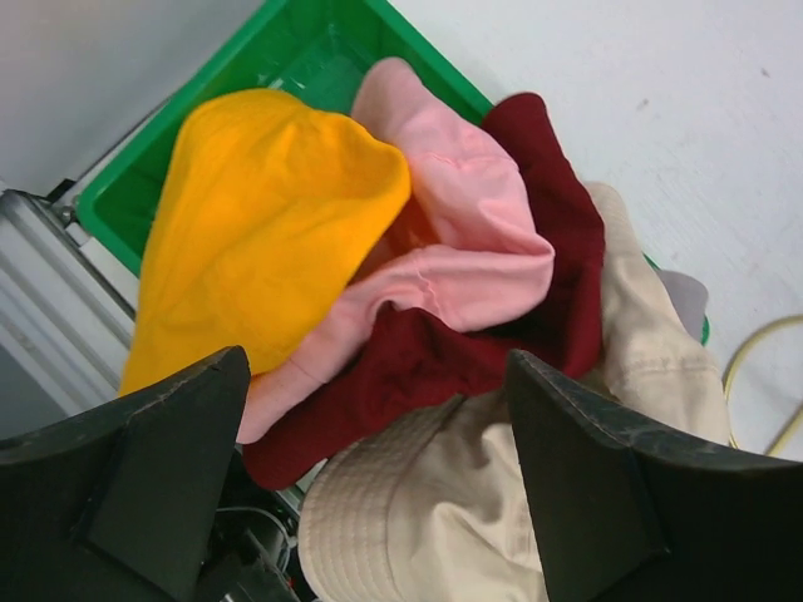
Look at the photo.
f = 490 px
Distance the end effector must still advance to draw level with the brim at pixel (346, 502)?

5 mm

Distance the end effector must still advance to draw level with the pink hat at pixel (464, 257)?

80 mm

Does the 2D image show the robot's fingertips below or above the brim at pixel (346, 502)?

Above

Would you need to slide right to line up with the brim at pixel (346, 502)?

No

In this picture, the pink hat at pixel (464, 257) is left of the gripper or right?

Right

